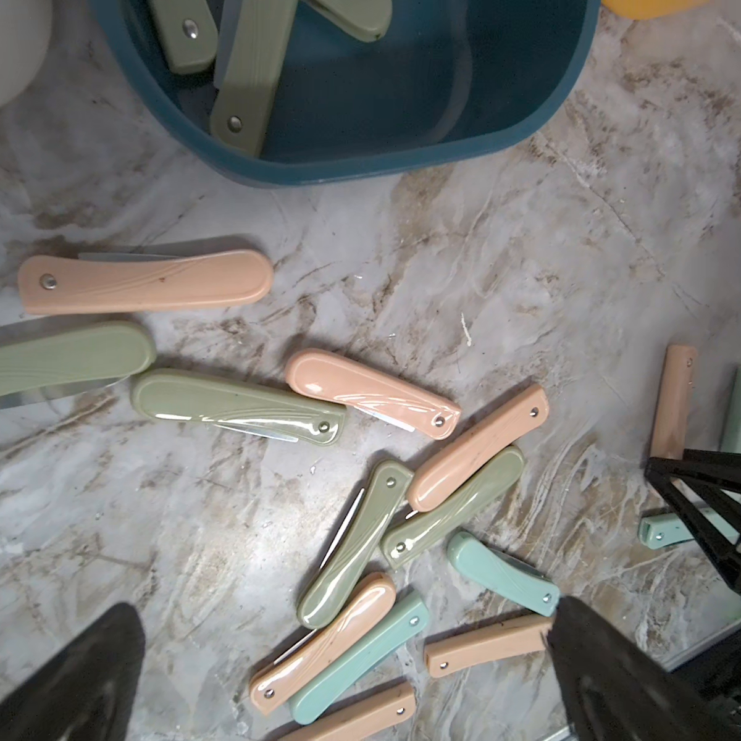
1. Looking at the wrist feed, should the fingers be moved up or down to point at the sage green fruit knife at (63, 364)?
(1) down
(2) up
2
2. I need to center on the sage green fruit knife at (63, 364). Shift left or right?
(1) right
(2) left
2
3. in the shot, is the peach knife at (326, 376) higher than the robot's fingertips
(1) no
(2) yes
2
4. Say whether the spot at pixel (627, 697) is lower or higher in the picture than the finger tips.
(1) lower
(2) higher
1
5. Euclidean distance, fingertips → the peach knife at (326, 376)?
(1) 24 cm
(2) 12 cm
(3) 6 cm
2
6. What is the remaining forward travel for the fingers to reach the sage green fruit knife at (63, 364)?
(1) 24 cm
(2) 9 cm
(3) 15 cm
2
